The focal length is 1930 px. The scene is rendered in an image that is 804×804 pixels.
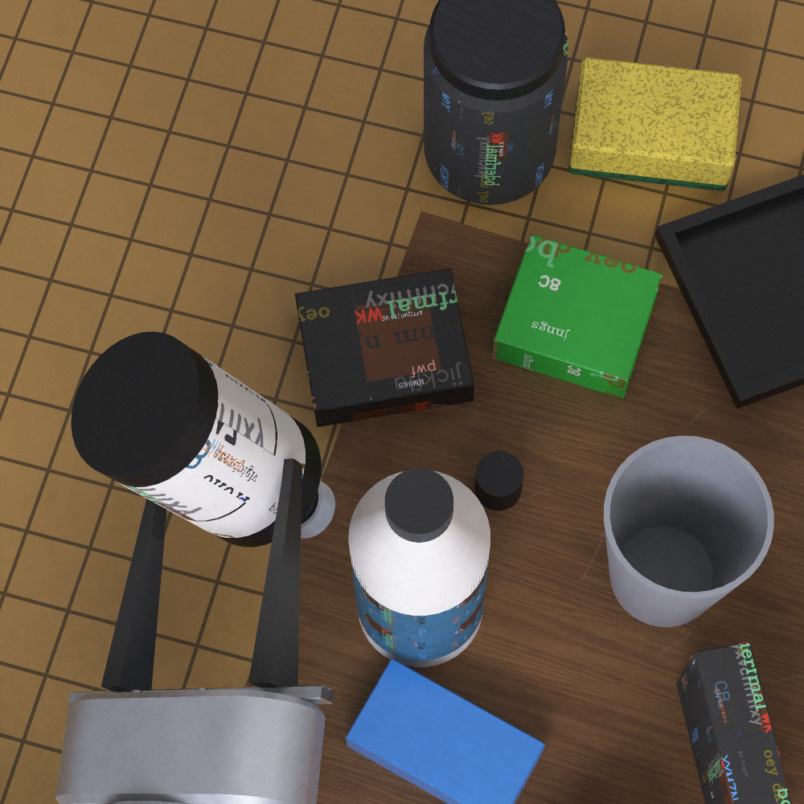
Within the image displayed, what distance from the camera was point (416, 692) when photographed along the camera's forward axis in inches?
37.87

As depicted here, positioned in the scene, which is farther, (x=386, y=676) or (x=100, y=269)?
(x=100, y=269)

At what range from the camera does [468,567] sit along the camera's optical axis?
2.869ft

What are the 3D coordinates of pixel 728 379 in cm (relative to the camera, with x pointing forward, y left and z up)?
(103.7, -17.5, 1.2)

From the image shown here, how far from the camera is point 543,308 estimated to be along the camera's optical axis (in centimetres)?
103.4

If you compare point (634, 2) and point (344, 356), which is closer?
point (344, 356)

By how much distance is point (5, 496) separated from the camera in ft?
3.375

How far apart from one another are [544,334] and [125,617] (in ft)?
0.934

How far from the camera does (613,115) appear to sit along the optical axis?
1.068 m

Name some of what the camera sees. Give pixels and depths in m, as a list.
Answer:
- box (576,316): 1.032 m
- cup (683,527): 1.010 m

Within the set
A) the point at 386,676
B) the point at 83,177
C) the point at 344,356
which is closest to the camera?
the point at 386,676

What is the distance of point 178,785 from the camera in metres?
0.810

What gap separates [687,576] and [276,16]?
0.407m

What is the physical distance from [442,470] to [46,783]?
26.1 centimetres

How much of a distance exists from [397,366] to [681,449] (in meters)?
0.170

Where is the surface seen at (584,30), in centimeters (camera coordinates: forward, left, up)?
(112.6, -10.7, 21.7)

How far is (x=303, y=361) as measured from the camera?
1.054m

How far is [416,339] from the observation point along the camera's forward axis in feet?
3.380
